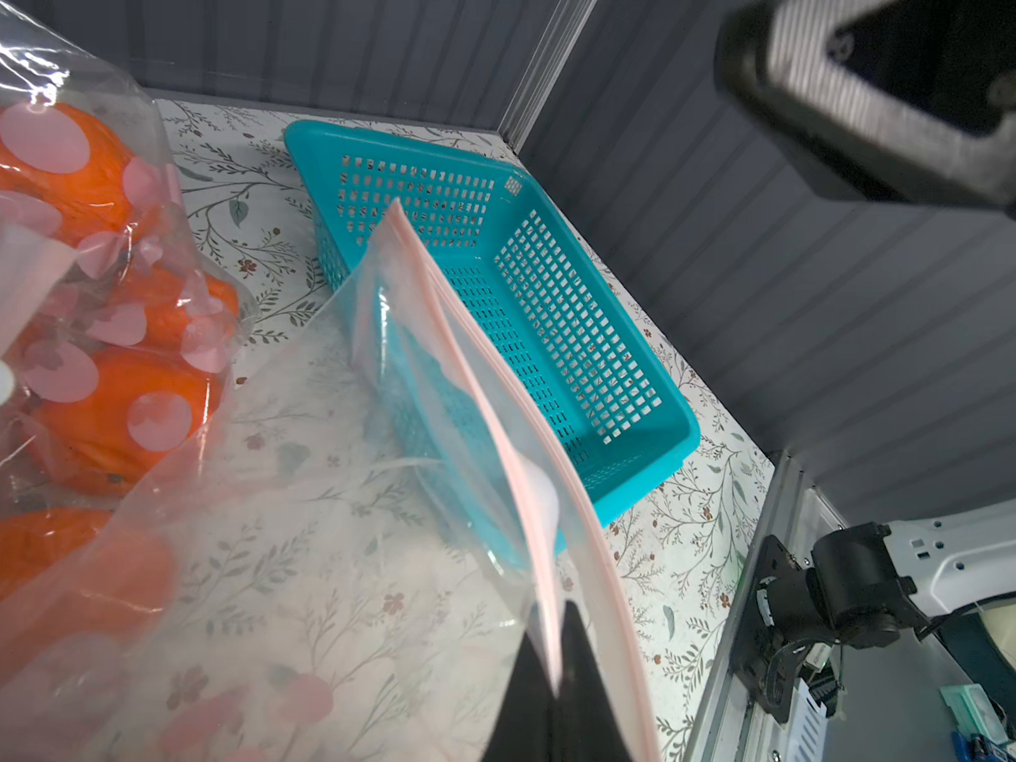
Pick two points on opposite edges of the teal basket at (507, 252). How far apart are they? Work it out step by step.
Actual size ≈ 39.1 cm
Edges: (307, 121), (687, 455)
Size in the image = √((687 - 307)² + (455 - 121)²) = 506 px
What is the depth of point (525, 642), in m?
0.08
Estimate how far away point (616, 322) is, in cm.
43.9
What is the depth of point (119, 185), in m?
0.21
